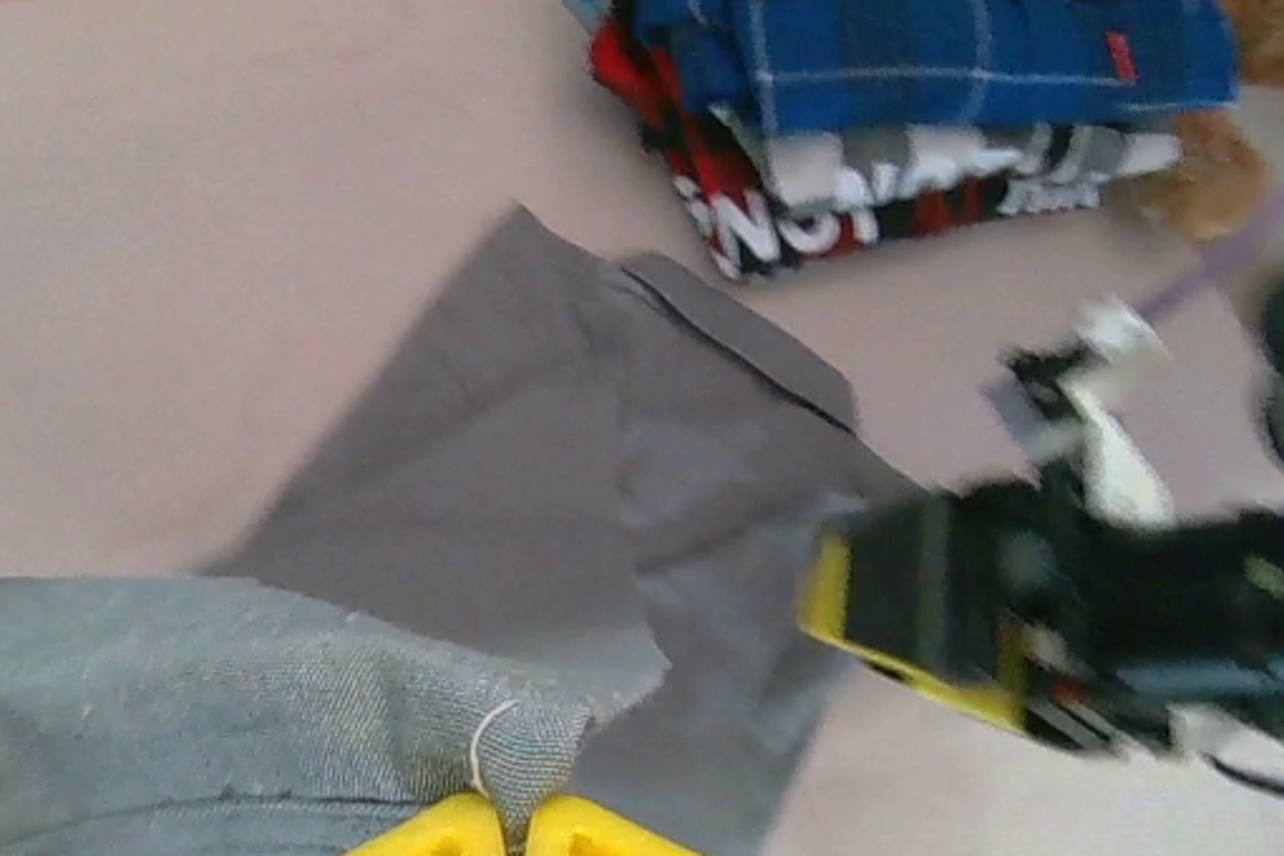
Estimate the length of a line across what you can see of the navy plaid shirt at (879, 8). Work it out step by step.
True size ≈ 29.5 cm
Opposite edges: (643, 8), (1217, 8)
Size in pixels = 1217 - 643 = 574 px
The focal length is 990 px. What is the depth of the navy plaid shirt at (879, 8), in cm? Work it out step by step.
Distance = focal length × true size / size in pixels = 990 × 29.5 / 574 = 50.9 cm
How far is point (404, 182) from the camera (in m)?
0.514
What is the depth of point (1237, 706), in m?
0.268
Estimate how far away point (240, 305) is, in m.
0.468
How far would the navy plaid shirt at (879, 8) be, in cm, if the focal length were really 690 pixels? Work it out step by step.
Distance = focal length × true size / size in pixels = 690 × 29.5 / 574 = 35.5 cm
